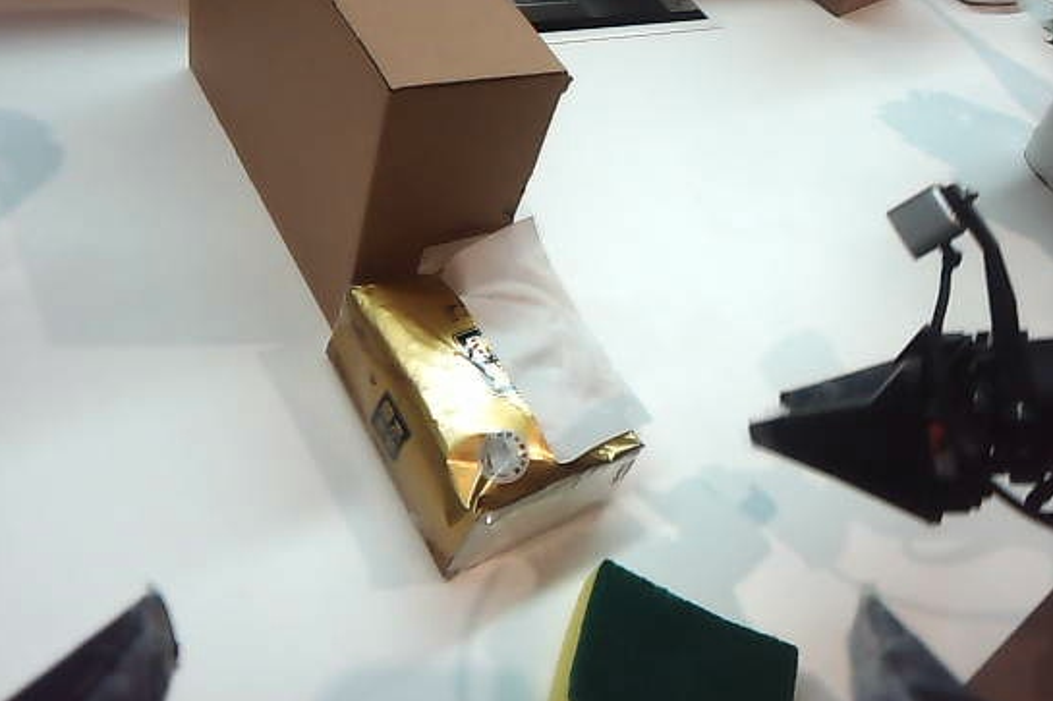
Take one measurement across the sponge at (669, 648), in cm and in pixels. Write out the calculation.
Actual size: about 11.2 cm
Edge pixels: (561, 648), (796, 648)
Apparent size = 796 - 561 = 235 px
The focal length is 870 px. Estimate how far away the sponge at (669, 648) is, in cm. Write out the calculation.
Depth = focal length * actual size / apparent size = 870 * 11.2 / 235 = 41.5 cm
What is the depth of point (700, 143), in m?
0.730
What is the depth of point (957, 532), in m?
0.544
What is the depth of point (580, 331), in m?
0.463
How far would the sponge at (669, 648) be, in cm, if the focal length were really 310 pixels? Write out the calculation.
Depth = focal length * actual size / apparent size = 310 * 11.2 / 235 = 14.8 cm
